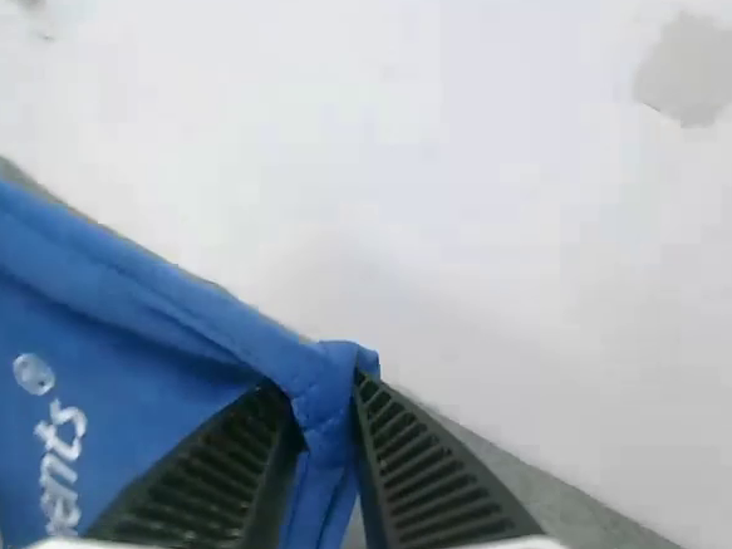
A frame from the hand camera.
Find the distance between the spot at pixel x=576, y=228 and the camera.
=> 443 millimetres or so.
How do the spot at pixel x=57, y=172 and the spot at pixel x=298, y=86 compare, which is closer to the camera?
=> The spot at pixel x=298, y=86 is closer to the camera.
camera to the spot at pixel x=499, y=128 distance pls
=> Somewhere near 434 millimetres.
So is the spot at pixel x=289, y=217 further from the camera than 1100 millimetres, would you say? Reply YES or NO.
=> NO.
Work out how far the spot at pixel x=128, y=45 is from the camera's viewpoint.
=> 551 millimetres.
